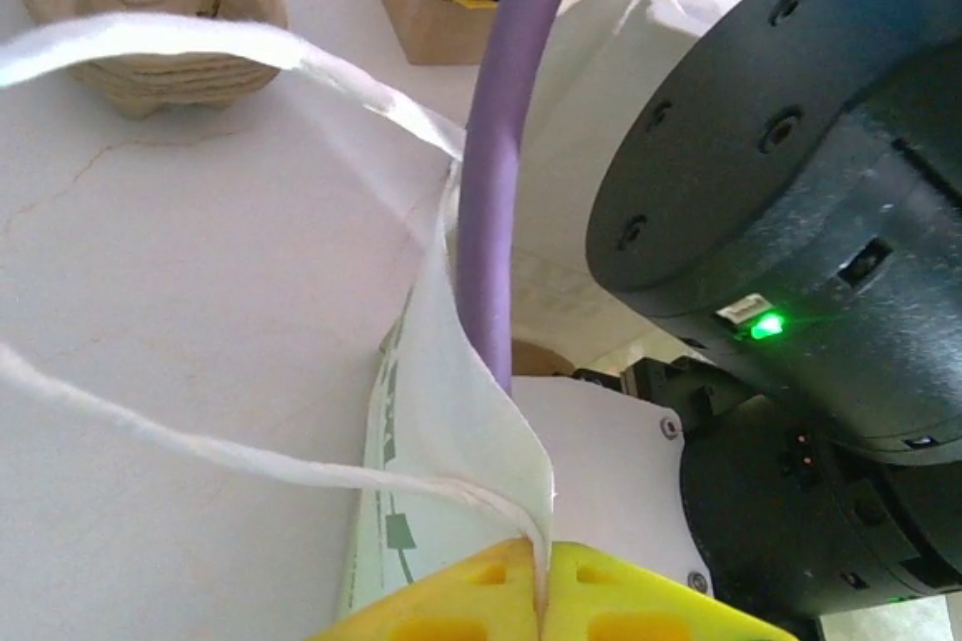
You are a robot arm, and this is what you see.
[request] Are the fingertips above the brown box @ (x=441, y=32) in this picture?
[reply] no
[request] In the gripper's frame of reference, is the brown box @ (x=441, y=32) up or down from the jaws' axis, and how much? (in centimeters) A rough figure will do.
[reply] up: 7 centimeters
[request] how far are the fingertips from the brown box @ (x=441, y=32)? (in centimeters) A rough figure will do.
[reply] 40 centimeters
